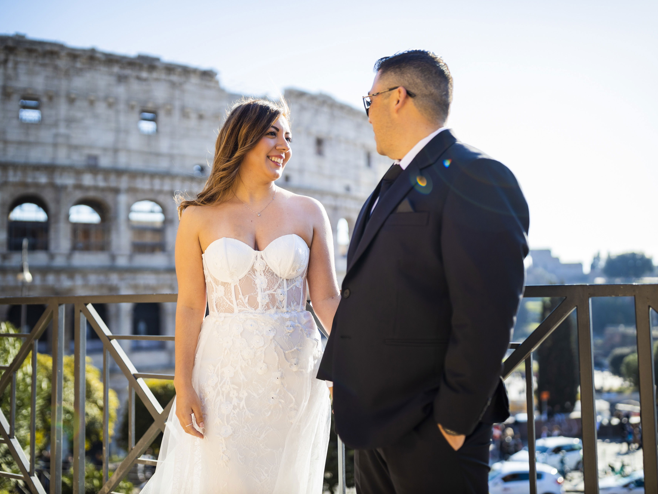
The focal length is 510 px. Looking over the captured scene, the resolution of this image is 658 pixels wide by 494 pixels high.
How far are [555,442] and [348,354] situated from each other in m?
24.0

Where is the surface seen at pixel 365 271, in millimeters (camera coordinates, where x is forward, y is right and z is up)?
(1659, 120, -80)

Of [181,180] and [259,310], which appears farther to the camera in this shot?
[181,180]

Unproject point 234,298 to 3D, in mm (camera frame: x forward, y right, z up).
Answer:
(2377, -438, -239)

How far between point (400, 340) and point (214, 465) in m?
1.15

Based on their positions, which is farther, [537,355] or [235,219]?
[537,355]

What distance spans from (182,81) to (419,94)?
2772 cm

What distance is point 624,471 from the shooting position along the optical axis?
19.7 meters

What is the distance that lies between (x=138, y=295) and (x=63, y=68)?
25928 millimetres

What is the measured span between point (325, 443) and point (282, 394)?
0.41 m

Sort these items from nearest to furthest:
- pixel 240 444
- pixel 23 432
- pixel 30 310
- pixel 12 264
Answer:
pixel 240 444 < pixel 23 432 < pixel 12 264 < pixel 30 310

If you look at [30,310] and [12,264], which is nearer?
[12,264]

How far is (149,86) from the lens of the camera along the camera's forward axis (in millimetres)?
26274

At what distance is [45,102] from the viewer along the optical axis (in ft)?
79.7

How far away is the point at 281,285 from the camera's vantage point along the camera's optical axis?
240cm

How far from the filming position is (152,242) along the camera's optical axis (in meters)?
26.1

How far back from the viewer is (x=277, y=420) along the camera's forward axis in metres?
2.23

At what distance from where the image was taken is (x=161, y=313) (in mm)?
25120

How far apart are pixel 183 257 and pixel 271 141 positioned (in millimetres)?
691

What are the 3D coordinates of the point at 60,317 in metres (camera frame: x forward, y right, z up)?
(3.46, -1.82, -0.47)

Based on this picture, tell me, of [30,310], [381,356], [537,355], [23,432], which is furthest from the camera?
[537,355]

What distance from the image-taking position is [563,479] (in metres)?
20.1

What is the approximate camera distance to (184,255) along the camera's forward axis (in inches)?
94.6
